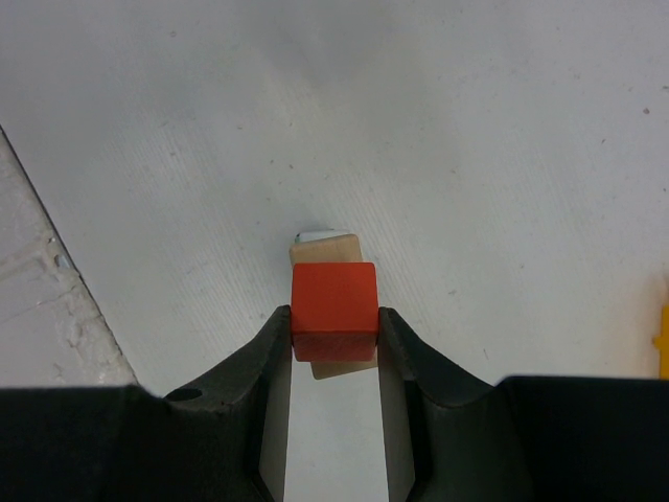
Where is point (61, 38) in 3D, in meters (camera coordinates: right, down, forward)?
(-0.216, -0.168, 0.311)

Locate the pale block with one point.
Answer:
(326,250)

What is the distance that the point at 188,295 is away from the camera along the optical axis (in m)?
0.33

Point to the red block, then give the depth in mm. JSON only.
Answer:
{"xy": [332, 296], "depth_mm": 141}

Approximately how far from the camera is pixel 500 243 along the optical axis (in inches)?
13.83

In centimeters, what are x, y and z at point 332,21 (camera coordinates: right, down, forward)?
(-0.8, -19.1, 33.1)

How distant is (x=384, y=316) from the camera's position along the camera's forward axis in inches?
5.02

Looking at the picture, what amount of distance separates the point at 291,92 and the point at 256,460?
0.31 metres

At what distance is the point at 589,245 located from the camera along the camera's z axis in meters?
0.36

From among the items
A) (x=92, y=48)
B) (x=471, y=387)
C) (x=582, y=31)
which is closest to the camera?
(x=471, y=387)

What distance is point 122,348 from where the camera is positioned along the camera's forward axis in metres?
0.33

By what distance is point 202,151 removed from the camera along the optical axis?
0.33 meters

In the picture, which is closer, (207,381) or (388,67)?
(207,381)

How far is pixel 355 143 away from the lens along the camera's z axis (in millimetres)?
336

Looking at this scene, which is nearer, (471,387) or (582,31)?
(471,387)

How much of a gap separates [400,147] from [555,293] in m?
0.18

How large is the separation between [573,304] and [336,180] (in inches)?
9.24

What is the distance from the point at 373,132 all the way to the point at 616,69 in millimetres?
221

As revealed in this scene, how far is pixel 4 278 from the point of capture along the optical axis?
1.018 ft
